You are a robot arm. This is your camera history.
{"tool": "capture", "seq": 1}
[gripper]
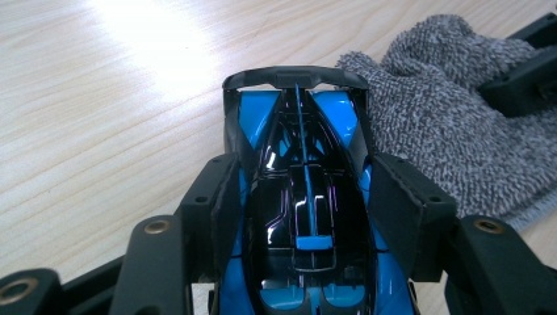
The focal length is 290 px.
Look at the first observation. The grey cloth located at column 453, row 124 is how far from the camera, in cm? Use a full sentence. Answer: From where the picture was taken, the grey cloth located at column 453, row 124 is about 14.4 cm away.
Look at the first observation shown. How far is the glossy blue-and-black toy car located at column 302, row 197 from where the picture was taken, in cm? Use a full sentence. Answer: Looking through the camera, the glossy blue-and-black toy car located at column 302, row 197 is about 8.2 cm away.
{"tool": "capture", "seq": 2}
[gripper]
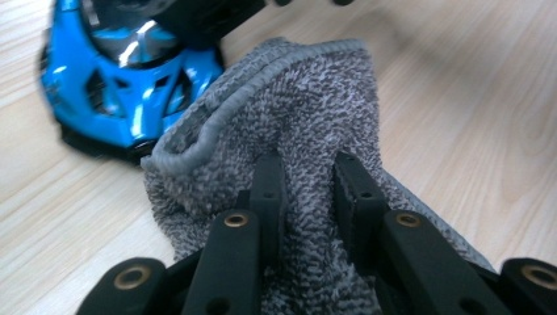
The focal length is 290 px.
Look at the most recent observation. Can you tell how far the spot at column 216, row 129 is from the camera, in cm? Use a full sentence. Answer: The spot at column 216, row 129 has a depth from the camera of 8.5 cm.
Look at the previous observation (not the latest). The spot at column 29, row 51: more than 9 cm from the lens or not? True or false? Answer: true
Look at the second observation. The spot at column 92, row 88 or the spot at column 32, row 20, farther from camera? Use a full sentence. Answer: Of the spot at column 92, row 88 and the spot at column 32, row 20, the camera is farther from the spot at column 32, row 20.
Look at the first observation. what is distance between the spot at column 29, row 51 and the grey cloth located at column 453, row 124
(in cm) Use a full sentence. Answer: The grey cloth located at column 453, row 124 lies at a distance from the spot at column 29, row 51 of about 26.7 cm.
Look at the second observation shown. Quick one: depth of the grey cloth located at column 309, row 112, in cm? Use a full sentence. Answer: The distance from the camera to the grey cloth located at column 309, row 112 is 9.2 cm.
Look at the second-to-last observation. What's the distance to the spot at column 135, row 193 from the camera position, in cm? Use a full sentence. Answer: The z-distance from the camera to the spot at column 135, row 193 is 13.6 cm.
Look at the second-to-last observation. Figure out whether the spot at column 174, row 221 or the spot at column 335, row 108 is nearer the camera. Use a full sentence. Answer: Of the spot at column 174, row 221 and the spot at column 335, row 108, the one nearer the lens is the spot at column 174, row 221.
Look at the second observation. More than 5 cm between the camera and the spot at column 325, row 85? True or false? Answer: true
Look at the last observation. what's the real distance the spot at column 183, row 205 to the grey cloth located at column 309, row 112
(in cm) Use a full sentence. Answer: The straight-line distance between the spot at column 183, row 205 and the grey cloth located at column 309, row 112 is 4.9 cm.
